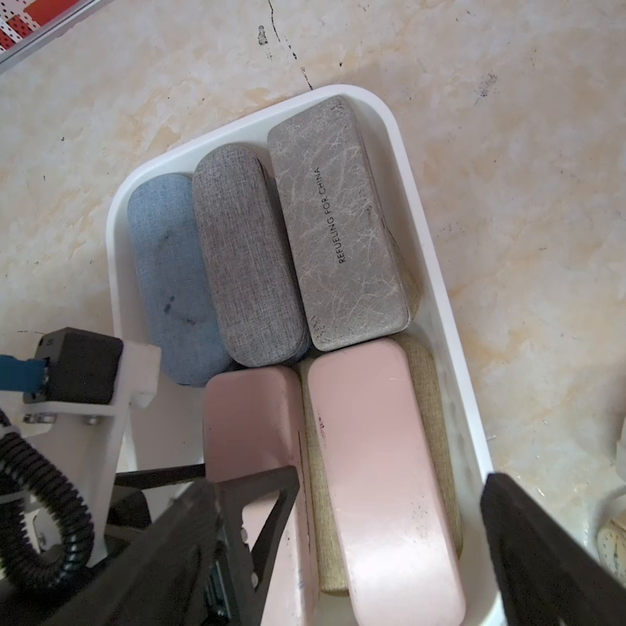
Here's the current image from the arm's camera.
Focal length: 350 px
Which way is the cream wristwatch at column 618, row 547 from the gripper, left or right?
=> Right, that's it.
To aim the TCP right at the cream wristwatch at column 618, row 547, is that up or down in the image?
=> Move the hand down.
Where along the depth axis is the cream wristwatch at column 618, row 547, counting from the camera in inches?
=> Approximately 9.2 in.
